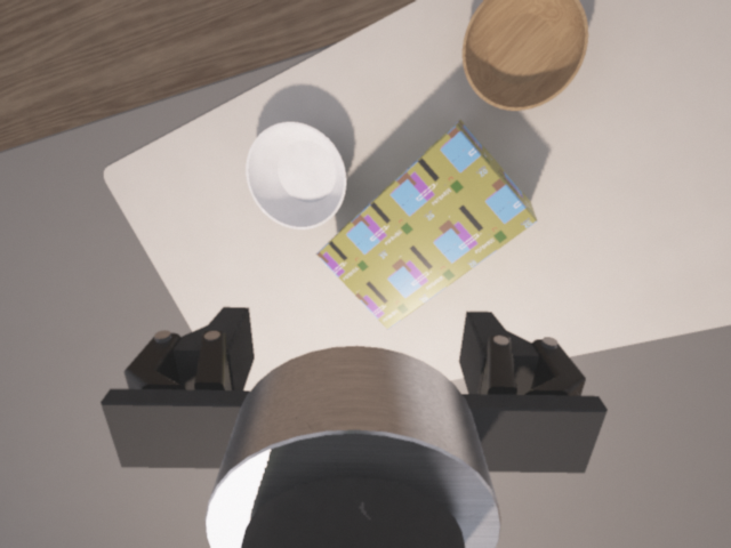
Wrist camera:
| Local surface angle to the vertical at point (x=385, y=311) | 90 degrees |
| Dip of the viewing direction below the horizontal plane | 63 degrees |
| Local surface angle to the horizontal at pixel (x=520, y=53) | 0 degrees |
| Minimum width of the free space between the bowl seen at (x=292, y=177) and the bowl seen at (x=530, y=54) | 4.7 in |
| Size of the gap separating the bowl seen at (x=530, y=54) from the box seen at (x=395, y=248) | 1.0 in |
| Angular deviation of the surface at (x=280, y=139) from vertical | 35 degrees |
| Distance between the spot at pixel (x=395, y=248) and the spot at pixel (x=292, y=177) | 5.3 in |
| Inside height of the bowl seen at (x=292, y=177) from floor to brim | 1.2 in |
